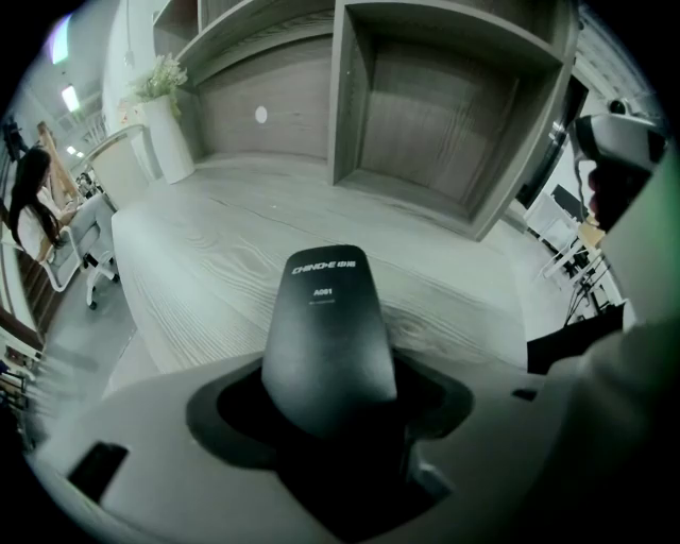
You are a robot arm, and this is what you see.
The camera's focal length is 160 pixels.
Question: What's the distance from my viewpoint to the grey wood-grain table @ column 211, row 267 in centimetres? Just the number.
Answer: 14.6

Question: Please report the distance between the lens and the telephone @ column 326, row 341. (Unit: centimetres) Just the number.
Answer: 8.9

Question: What's the range from the camera to pixel column 395, row 133 in centimetres? Just the number.
Answer: 24.4

Question: How much more distant from the viewpoint is pixel column 448, row 176 than pixel column 313, row 208 in centimetres? Just the number.
Answer: 4.6

Question: Straight-line distance, the grey wood-grain table @ column 211, row 267 to the telephone @ column 326, row 341 in centimetres? Just the number.
Answer: 14.9

